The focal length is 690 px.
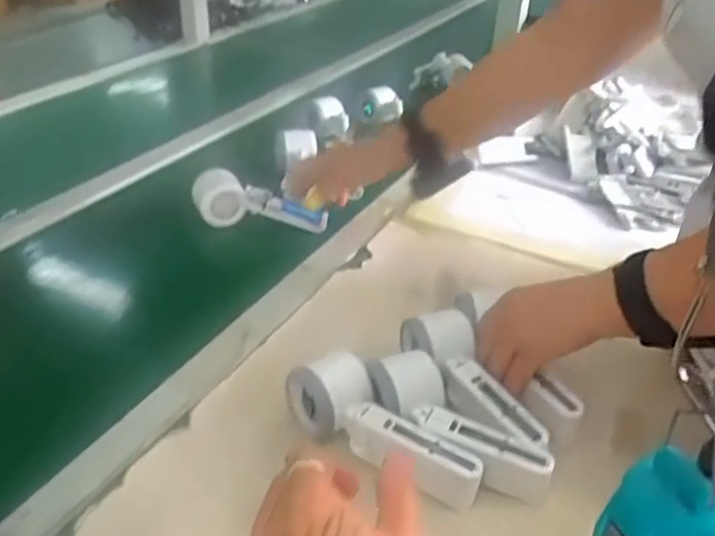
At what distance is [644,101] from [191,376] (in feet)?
2.615

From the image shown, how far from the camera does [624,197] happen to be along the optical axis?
2.936ft

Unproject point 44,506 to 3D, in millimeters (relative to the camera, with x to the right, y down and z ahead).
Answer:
(-218, 166, 480)

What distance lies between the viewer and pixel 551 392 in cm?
55.8

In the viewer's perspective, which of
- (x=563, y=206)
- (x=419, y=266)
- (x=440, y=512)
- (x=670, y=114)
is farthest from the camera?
(x=670, y=114)

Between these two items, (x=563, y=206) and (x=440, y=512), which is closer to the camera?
(x=440, y=512)

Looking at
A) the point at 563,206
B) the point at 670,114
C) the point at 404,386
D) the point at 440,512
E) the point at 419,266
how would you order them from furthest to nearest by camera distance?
the point at 670,114 > the point at 563,206 > the point at 419,266 > the point at 404,386 > the point at 440,512

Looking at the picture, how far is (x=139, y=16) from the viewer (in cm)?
161.2

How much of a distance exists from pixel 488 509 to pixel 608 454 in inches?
4.44

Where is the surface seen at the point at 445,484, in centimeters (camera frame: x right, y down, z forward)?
(6.5, 16.0, 51.0)

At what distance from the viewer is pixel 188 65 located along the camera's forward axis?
1992mm

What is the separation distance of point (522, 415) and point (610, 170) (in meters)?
0.518

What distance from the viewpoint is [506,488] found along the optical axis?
1.681 ft

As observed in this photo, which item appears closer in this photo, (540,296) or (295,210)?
(540,296)

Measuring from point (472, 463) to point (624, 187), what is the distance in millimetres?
559

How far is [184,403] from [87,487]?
9.9 centimetres

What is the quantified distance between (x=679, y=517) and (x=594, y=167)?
820 mm

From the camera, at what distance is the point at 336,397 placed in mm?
530

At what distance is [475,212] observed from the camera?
91.3 cm

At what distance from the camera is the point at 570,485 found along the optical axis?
1.685 feet

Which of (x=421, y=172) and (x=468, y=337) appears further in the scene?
(x=421, y=172)

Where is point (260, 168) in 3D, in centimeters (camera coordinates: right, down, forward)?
(-15.4, -15.8, 109.1)

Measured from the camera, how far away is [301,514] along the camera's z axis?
33.6cm
